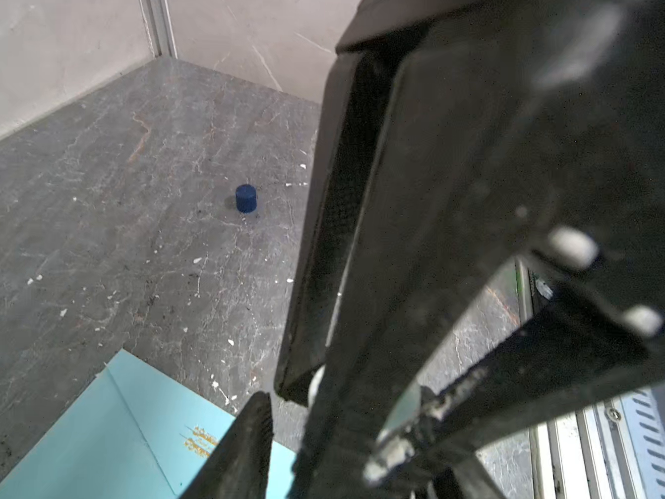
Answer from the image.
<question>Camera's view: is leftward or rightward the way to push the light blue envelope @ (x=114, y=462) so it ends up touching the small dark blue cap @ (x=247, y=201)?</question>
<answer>Rightward.</answer>
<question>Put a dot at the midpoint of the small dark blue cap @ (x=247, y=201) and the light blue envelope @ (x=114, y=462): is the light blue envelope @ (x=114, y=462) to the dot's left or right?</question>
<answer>Left.</answer>
